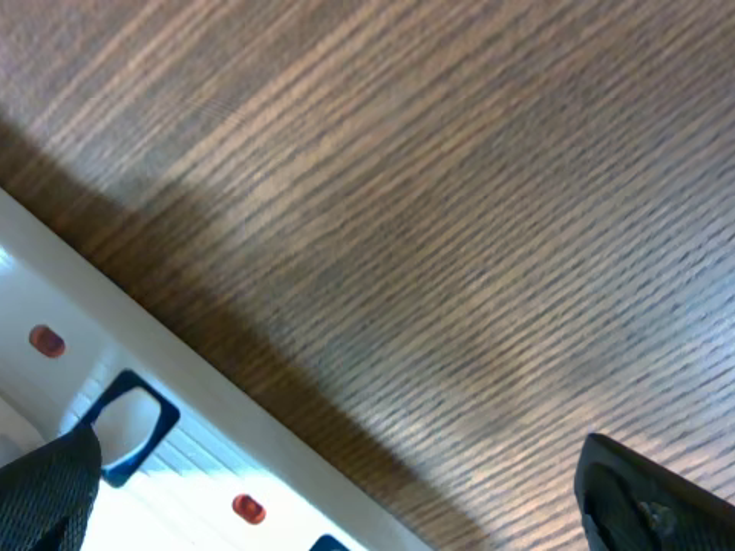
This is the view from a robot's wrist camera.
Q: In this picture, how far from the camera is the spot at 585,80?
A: 4 in
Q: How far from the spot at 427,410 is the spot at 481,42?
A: 3 in
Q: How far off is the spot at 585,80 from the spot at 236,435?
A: 4 in
